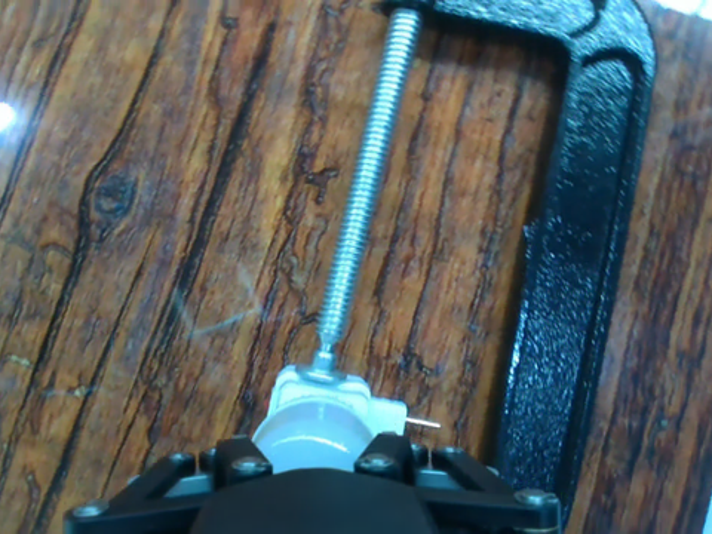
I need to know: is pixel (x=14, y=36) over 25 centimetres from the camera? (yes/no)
Yes
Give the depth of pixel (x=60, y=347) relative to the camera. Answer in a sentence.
It's roughly 32.5 centimetres from the lens.
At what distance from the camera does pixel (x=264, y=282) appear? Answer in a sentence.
The depth is 32.9 centimetres.
